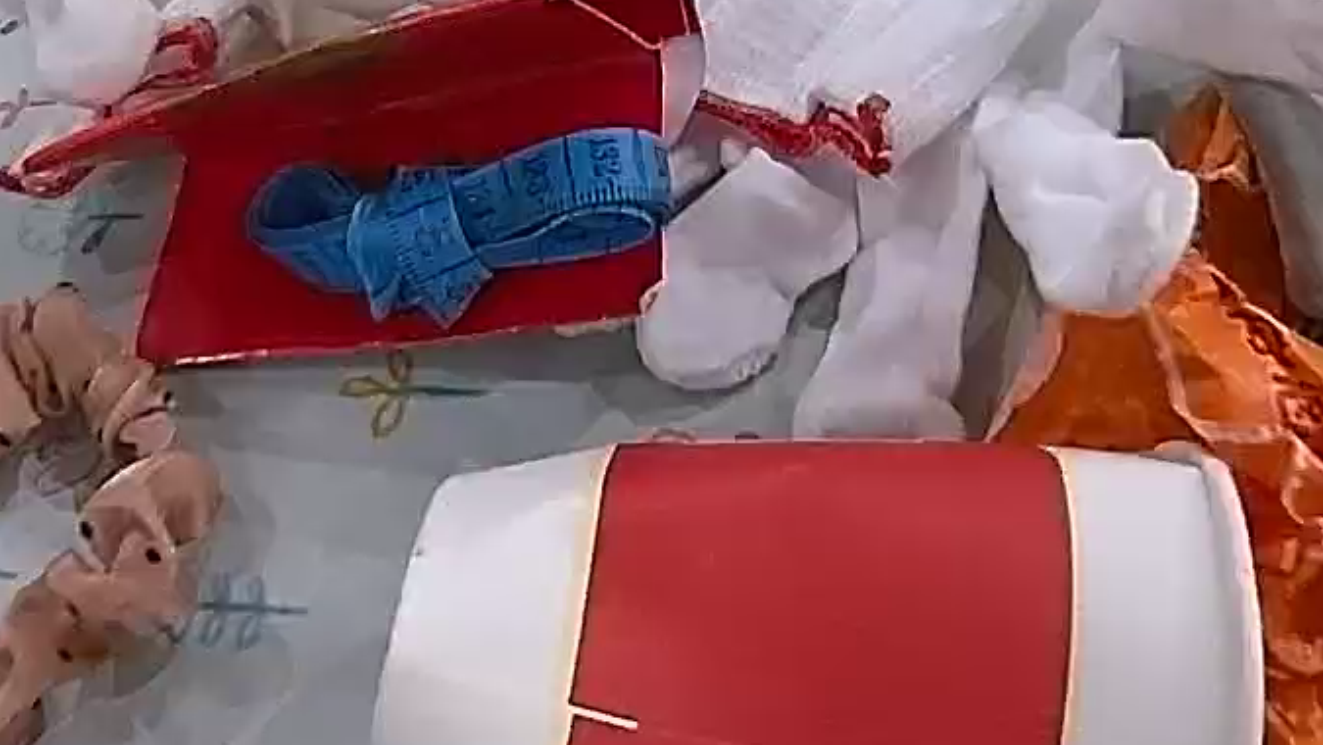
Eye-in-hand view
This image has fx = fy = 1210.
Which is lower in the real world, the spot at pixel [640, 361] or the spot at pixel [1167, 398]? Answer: the spot at pixel [640, 361]
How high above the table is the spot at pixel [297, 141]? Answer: about 0.6 inches
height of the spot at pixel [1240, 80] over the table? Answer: about 1.1 inches
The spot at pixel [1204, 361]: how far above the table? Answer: about 1.3 inches
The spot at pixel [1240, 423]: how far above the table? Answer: about 1.2 inches
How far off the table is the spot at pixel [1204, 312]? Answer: about 1.3 inches
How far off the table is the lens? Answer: about 5.8 inches
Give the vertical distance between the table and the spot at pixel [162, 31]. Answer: about 1.4 inches
